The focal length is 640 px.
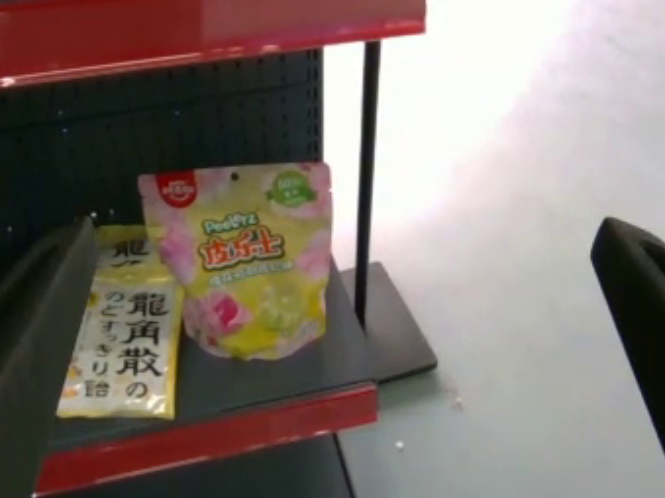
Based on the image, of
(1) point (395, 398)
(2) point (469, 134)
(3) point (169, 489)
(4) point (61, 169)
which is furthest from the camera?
(2) point (469, 134)

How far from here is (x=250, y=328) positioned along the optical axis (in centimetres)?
63.7

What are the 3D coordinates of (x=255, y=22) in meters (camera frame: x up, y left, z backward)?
(0.119, 0.040, -0.341)

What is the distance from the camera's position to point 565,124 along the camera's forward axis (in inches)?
72.39

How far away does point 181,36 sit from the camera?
332 mm

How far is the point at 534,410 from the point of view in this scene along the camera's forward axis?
1.190m

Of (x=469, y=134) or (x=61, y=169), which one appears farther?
(x=469, y=134)

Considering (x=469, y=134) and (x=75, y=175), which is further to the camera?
(x=469, y=134)

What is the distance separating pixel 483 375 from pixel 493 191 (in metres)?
0.560

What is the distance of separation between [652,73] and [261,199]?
6.011 feet

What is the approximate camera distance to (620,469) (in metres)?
1.120

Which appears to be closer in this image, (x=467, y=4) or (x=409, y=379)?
(x=409, y=379)

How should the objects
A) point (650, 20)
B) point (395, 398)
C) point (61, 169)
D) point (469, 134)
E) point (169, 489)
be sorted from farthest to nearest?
1. point (650, 20)
2. point (469, 134)
3. point (395, 398)
4. point (169, 489)
5. point (61, 169)

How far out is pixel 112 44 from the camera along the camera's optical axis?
12.75 inches

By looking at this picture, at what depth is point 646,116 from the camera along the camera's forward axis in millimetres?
1872

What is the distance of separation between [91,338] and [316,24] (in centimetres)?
43.2

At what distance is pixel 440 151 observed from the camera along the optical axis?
1.737 m

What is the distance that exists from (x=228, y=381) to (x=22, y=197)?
0.341m

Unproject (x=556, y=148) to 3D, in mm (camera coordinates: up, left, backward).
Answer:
(267, -592, -1763)

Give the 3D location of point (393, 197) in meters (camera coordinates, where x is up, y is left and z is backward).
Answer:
(0.127, -0.150, -1.616)

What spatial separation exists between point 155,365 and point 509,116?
1.469 meters

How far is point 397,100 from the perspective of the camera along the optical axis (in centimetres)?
189.4

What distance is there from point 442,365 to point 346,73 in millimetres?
1127
